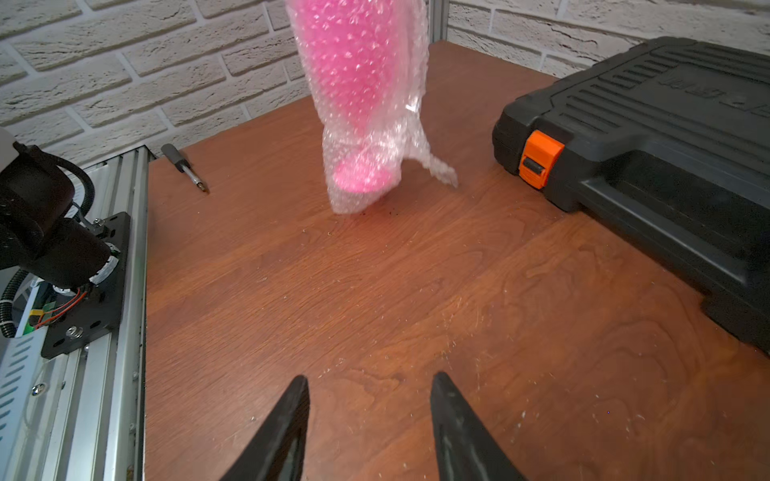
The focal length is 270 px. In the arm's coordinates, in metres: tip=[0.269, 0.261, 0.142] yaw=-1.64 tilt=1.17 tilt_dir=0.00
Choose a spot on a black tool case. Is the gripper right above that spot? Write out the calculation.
Black tool case: pixel (659, 121)
Where the gripper would land: (401, 436)
Gap right in the picture ≈ 0.246 m
Gap up in the picture ≈ 0.205 m
Picture right, in the arm's axes = (cos(yaw), sin(yaw)) = (cos(-1.64), sin(-1.64)) = (-0.069, -0.998)
Picture up, in the arm's axes = (-sin(yaw), cos(yaw)) = (0.998, -0.069)
Move = gap right × picture right + gap up × picture up = 0.246 × (-0.069, -0.998) + 0.205 × (0.998, -0.069) = (0.188, -0.260) m
New position = tip + move = (0.269, 0.261) + (0.188, -0.260) = (0.457, 0.001) m
Distance to move = √(0.188² + (-0.260)²) = 0.321 m
Lined up (within 0.02 m)? 0.321 ≥ 0.02, so no
